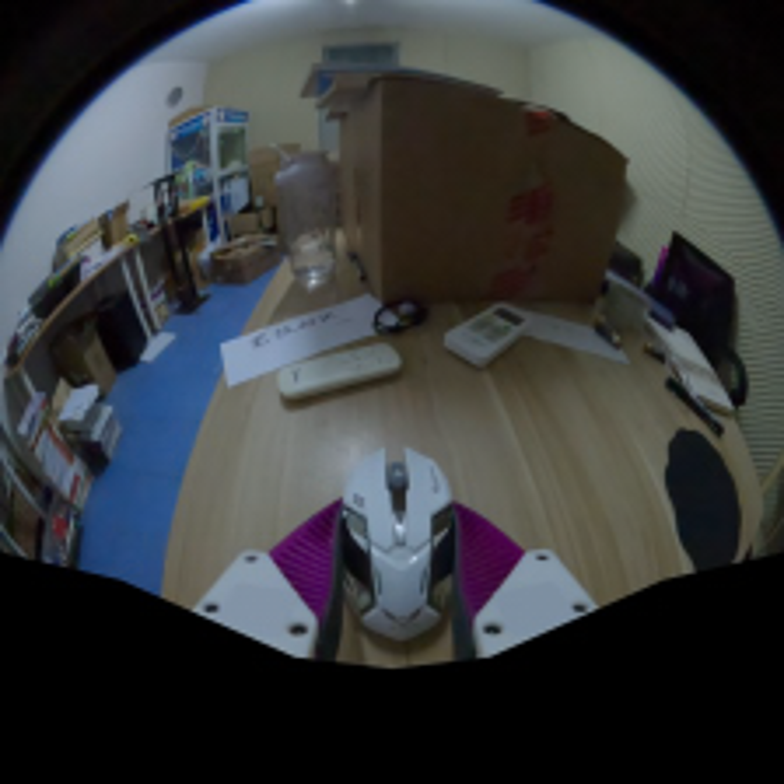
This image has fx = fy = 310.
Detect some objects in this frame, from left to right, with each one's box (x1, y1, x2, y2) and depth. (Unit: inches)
- cardboard box: [210, 234, 280, 284]; 81.3 in
- white paper sheet: [220, 294, 382, 388]; 12.9 in
- cardboard box: [228, 210, 262, 238]; 91.4 in
- cardboard box: [248, 144, 301, 206]; 86.7 in
- clear plastic bottle: [276, 150, 336, 290]; 13.1 in
- white power strip: [276, 343, 402, 399]; 11.3 in
- cardboard box: [318, 74, 626, 301]; 11.6 in
- white calculator: [444, 304, 528, 368]; 12.7 in
- white paper sheet: [525, 312, 630, 364]; 15.0 in

